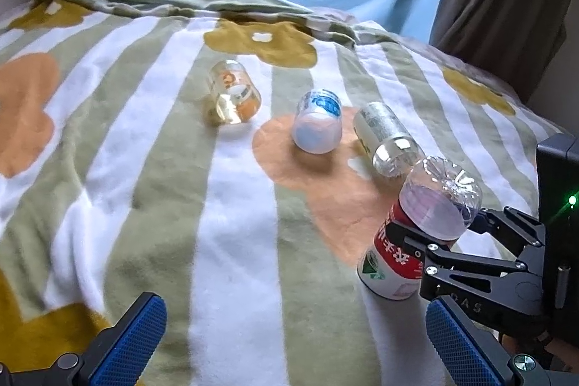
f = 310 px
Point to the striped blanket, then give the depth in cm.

(46,181), 24.5 centimeters

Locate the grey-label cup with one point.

(384,136)

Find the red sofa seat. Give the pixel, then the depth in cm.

I can't spot any red sofa seat.

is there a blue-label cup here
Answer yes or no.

Yes.

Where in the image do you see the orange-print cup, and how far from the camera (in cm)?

(232,98), 36.8 centimeters

